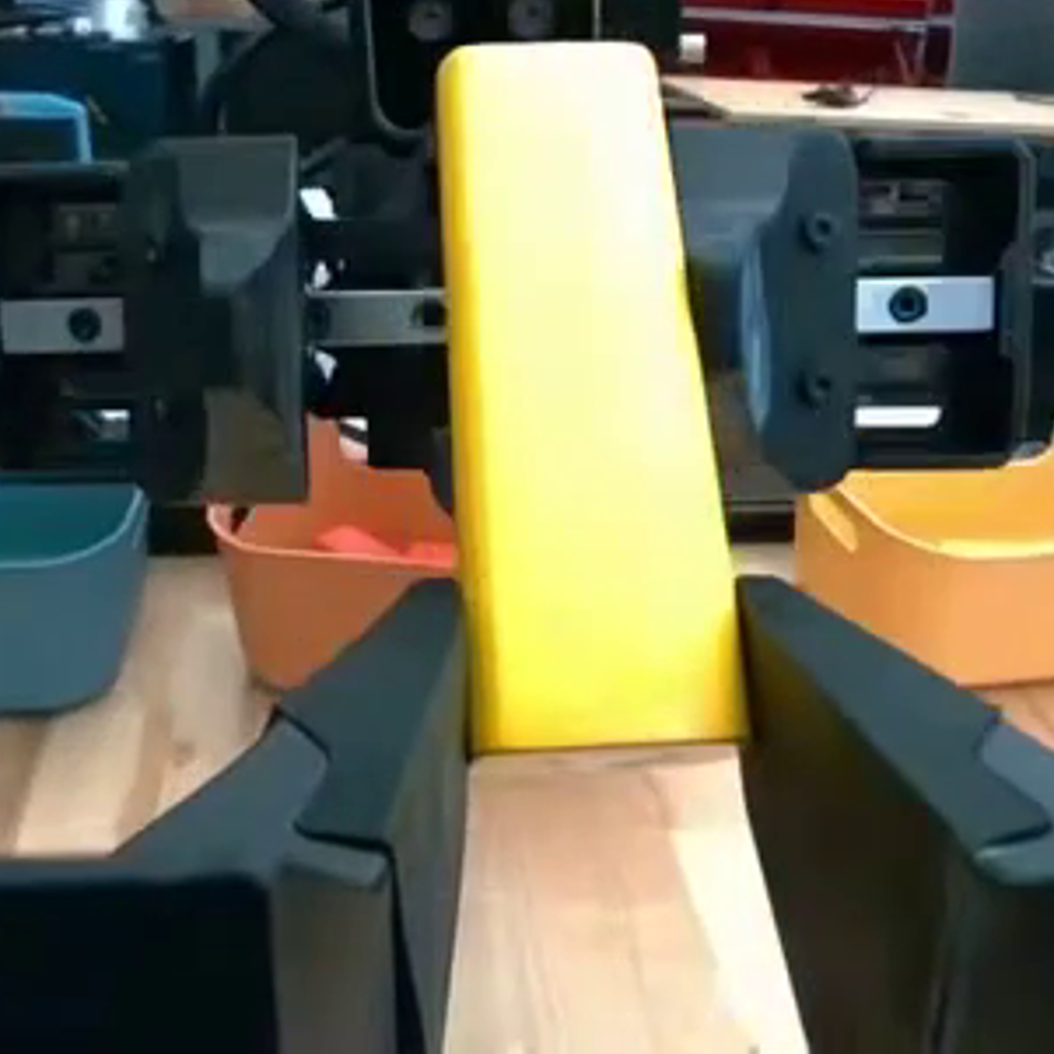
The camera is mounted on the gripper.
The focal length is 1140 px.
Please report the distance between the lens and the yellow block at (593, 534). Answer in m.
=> 0.104 m
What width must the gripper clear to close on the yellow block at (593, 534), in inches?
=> 1.0 in
